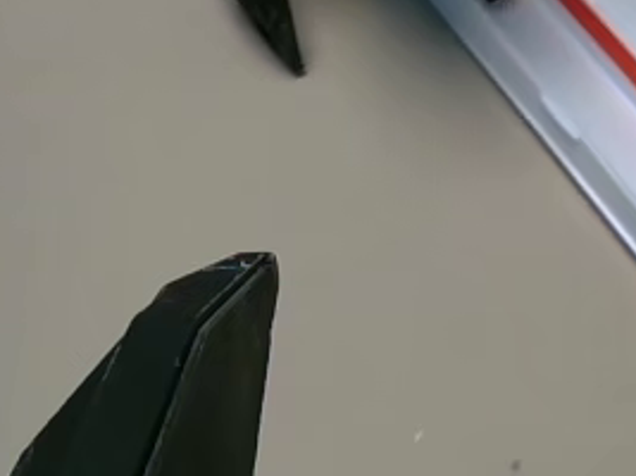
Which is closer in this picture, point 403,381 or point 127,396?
point 127,396

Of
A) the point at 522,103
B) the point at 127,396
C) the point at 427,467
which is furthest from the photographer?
the point at 522,103

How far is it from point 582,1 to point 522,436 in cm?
15.8

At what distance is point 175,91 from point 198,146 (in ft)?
0.07

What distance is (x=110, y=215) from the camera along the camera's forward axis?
0.880ft

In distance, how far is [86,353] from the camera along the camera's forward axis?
24.7 centimetres

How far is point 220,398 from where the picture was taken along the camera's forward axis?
10.1cm

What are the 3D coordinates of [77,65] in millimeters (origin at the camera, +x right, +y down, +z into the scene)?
(-71, -52, 295)

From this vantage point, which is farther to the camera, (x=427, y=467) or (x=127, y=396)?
(x=427, y=467)

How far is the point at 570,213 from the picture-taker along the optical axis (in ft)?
0.90

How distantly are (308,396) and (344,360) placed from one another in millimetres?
13

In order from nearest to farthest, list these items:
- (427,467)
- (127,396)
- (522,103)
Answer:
(127,396)
(427,467)
(522,103)

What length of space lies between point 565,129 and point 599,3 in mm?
65

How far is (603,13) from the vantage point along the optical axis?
313mm

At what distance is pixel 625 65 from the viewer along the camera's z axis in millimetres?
297

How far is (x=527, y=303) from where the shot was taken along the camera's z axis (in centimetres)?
25.7

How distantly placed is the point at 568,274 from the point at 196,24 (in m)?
0.14

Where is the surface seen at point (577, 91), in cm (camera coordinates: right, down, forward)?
(8.3, -4.7, 29.3)

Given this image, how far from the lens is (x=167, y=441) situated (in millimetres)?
86

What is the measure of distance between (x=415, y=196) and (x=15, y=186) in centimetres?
11.0

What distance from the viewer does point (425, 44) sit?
0.31 meters

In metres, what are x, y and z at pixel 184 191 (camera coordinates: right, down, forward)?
(-0.036, -0.013, 0.273)
